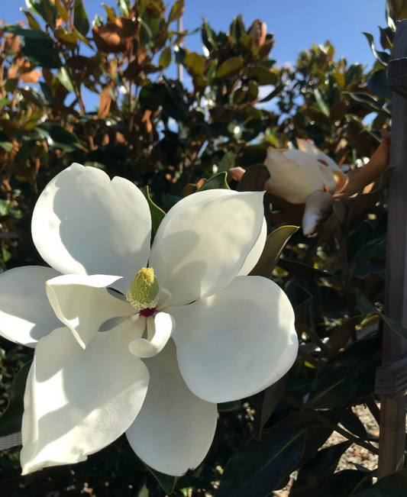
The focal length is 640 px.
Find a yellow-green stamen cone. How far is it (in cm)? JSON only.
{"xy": [143, 289], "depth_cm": 52.1}
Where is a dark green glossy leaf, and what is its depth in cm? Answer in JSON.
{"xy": [347, 375], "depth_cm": 66.3}
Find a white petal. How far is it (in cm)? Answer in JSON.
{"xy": [79, 398], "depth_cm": 49.1}
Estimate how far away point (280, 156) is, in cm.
69.3
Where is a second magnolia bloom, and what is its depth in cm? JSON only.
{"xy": [302, 172], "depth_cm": 68.5}
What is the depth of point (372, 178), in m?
0.685
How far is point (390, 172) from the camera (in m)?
0.655
